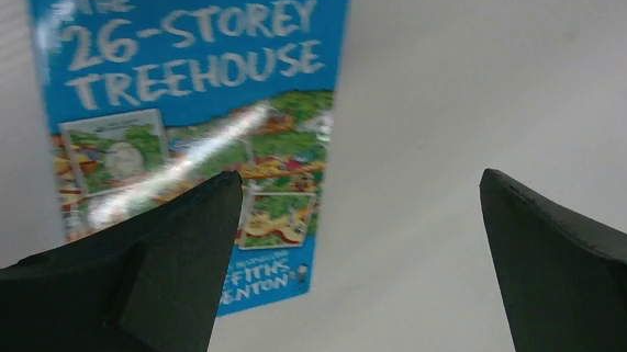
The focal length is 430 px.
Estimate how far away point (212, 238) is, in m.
0.123
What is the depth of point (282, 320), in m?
0.316
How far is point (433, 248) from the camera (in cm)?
35.7
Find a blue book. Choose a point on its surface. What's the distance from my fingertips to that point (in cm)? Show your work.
Where the fingertips would meet: at (359, 182), depth ≈ 14.9 cm
Blue book: at (179, 79), depth ≈ 19.2 cm
Ahead = object depth − fingertip depth = 19.2 − 14.9 = 4.3 cm
Right of the fingertips ≈ -8.1 cm
Down from the fingertips ≈ -4.0 cm
Distance = √(ahead² + right² + down²) = √(4.3² + (-8.1)² + (-4.0)²) = 10.0 cm
